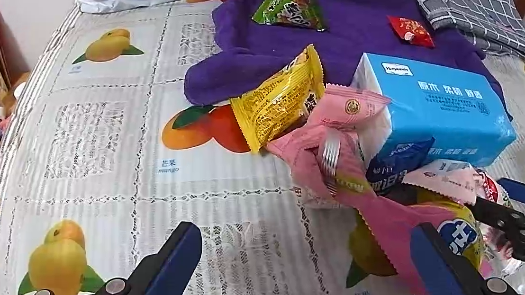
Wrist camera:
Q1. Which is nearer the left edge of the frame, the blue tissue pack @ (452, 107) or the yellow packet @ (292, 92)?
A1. the yellow packet

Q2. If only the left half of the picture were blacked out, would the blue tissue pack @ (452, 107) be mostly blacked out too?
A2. no

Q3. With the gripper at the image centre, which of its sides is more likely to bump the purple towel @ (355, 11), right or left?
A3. right

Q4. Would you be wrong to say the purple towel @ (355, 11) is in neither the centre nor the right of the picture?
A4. yes

